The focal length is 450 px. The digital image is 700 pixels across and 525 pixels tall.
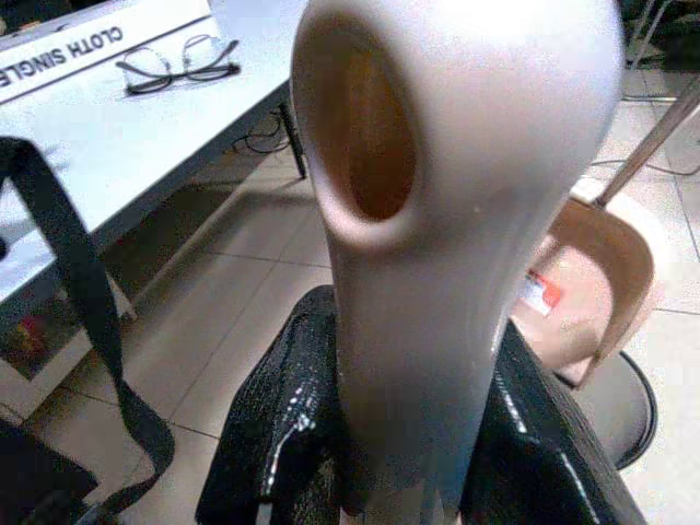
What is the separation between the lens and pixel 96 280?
0.915 feet

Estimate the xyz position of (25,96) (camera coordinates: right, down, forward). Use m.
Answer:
(-0.427, -0.217, 0.581)

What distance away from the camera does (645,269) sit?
1.642 feet

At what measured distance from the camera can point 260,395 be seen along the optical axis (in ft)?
0.195

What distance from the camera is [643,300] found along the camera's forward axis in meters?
0.492

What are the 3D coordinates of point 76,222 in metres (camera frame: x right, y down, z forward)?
(-0.167, -0.024, 0.269)

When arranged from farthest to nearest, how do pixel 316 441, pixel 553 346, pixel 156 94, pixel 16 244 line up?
pixel 553 346
pixel 156 94
pixel 16 244
pixel 316 441

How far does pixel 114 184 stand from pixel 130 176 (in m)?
0.013

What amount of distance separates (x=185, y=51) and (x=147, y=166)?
33.6cm

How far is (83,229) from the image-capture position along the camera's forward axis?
271 millimetres

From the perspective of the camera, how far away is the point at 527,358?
0.062 meters

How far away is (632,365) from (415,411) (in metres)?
0.677

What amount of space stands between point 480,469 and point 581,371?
62.5 cm

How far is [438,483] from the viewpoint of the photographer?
62 mm

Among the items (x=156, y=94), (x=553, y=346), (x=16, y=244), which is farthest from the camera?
(x=553, y=346)

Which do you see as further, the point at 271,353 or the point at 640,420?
the point at 640,420

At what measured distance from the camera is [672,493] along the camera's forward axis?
70.8cm

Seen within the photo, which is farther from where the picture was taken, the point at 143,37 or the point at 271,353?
the point at 143,37

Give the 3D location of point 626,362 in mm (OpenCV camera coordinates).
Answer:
(374, 136, 610)

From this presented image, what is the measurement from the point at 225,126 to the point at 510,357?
37.9 cm

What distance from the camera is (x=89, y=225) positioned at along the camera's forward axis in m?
0.295

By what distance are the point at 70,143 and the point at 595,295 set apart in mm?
643

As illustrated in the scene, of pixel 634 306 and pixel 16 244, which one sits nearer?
pixel 16 244
